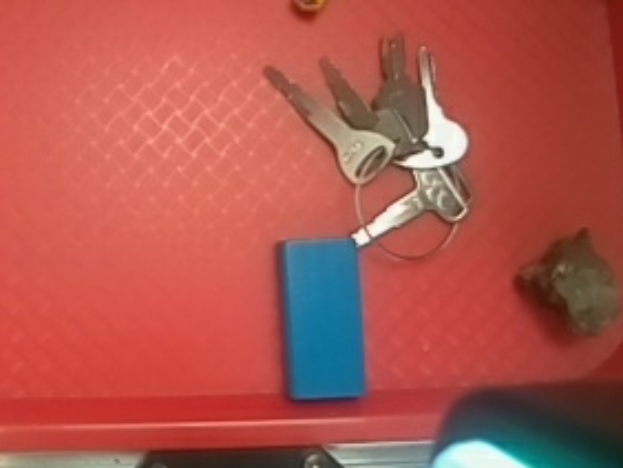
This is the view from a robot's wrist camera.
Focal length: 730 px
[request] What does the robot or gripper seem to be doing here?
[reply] It seems to be positioned over a few small objects, perhaps to pick one up, though nothing is clearly being grasped.
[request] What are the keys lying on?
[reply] The keys are lying on a red textured surface that looks like a tray.
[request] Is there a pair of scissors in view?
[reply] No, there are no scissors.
[request] How far back from the lens is the point at <336, 20>?
[reply] Approximately 30.6 centimetres
